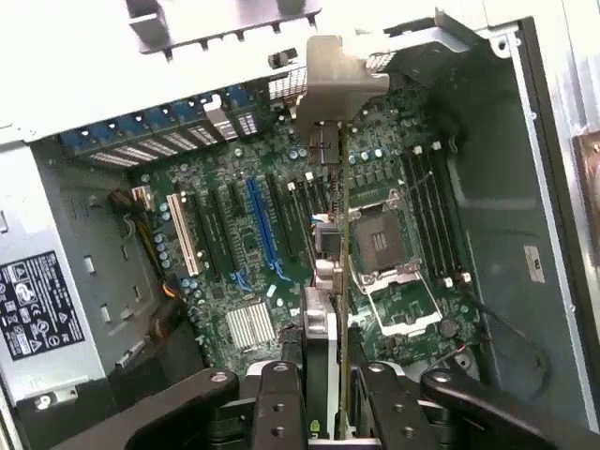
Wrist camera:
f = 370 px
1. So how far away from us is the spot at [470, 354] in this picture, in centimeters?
42.9 cm
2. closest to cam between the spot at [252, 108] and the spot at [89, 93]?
The spot at [89, 93]
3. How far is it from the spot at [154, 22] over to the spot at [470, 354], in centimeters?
49.6 cm
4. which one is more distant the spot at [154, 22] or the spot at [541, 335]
The spot at [154, 22]
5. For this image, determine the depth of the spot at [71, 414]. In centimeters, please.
24.9 cm
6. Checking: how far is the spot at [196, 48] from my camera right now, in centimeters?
39.6 cm
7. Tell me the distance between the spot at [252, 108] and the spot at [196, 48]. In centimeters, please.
16.6 cm
